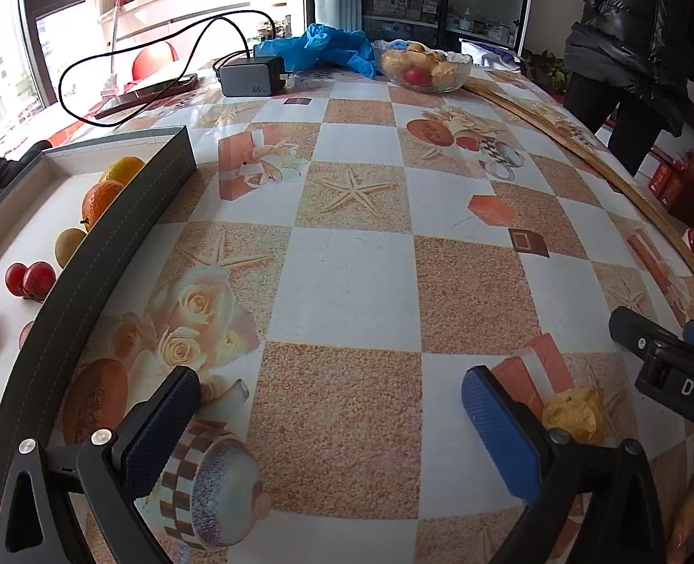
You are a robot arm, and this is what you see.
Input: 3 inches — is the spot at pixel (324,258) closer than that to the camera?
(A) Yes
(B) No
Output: B
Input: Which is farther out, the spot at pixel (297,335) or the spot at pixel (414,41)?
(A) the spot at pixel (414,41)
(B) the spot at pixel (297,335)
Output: A
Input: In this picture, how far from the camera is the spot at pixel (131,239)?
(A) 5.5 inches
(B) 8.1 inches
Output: A
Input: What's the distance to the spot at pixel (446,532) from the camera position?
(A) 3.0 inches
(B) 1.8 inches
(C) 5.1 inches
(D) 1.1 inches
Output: A
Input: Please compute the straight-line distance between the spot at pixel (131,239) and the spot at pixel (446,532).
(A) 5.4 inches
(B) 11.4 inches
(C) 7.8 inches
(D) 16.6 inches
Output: C
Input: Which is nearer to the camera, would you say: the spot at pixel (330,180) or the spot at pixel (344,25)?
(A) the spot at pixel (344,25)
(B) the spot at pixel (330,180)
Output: B
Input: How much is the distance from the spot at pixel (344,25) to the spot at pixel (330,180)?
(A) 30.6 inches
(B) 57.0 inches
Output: B
